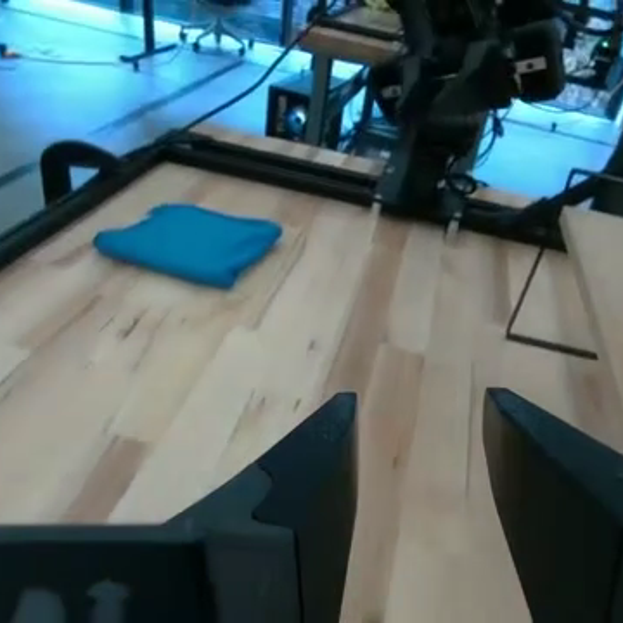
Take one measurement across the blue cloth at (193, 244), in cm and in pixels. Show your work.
Actual span ≈ 15.1 cm
Opposite edges: (119, 229), (261, 258)
Span in the image = √((261 - 119)² + (258 - 229)²) = 145 px
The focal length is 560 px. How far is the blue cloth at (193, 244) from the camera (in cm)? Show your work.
Distance = focal length × actual span / span in the image = 560 × 15.1 / 145 = 58.3 cm
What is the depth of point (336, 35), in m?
1.890
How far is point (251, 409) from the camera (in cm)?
43.4
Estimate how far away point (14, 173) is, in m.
2.421
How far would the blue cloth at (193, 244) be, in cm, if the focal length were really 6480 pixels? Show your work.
Distance = focal length × actual span / span in the image = 6480 × 15.1 / 145 = 674.8 cm
